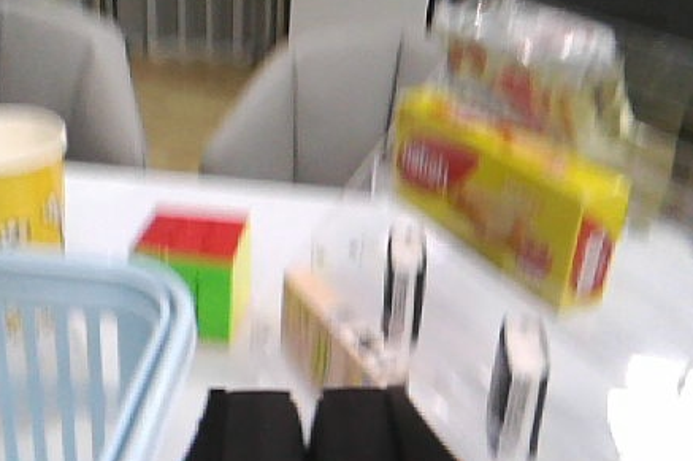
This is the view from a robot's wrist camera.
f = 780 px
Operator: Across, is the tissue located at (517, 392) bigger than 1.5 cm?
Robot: Yes.
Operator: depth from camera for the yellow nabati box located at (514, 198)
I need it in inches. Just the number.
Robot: 19.6
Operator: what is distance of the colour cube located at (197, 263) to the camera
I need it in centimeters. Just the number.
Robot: 63.6
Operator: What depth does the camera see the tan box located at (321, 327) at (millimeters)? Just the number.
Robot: 585
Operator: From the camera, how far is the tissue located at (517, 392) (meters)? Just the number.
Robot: 0.444
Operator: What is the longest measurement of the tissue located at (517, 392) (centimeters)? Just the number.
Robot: 8.4
